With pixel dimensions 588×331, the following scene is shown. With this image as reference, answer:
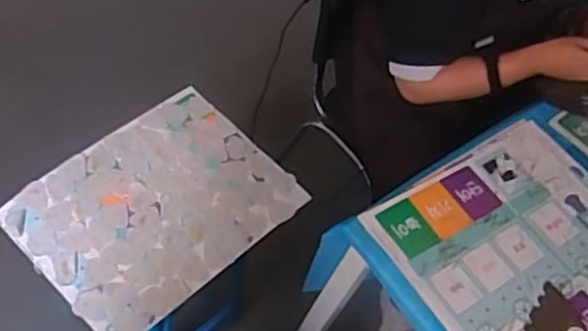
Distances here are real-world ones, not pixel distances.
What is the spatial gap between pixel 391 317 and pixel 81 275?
79.3 centimetres

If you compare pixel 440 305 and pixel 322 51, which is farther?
pixel 322 51

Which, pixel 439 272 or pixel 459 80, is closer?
pixel 439 272

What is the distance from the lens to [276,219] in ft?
4.334

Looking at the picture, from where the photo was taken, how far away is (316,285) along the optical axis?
1158mm

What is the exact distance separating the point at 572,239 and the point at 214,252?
2.035 ft

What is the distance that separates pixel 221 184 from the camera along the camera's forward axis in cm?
134.7

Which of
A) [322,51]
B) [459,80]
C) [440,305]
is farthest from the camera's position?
[322,51]

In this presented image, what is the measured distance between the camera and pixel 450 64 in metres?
1.227

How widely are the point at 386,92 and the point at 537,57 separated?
31.5 cm

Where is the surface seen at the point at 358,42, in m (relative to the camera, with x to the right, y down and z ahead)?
(0.131, -0.255, 1.415)

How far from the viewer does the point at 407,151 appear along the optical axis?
1.457m

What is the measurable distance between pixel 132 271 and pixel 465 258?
594 mm

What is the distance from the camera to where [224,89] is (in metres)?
2.321

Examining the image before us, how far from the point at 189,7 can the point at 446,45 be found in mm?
1464

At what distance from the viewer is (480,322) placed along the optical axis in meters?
0.935

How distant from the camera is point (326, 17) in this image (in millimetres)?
1442

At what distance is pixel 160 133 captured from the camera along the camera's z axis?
140.0 centimetres

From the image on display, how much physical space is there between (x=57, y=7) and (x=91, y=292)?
162.9cm

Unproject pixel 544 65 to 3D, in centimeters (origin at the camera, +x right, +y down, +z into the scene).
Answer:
(43.4, -17.2, 120.9)

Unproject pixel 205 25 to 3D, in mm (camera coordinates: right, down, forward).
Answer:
(-339, -519, 2458)

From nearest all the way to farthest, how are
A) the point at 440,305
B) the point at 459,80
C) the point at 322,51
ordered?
the point at 440,305, the point at 459,80, the point at 322,51

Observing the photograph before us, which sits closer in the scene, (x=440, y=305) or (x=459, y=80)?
(x=440, y=305)
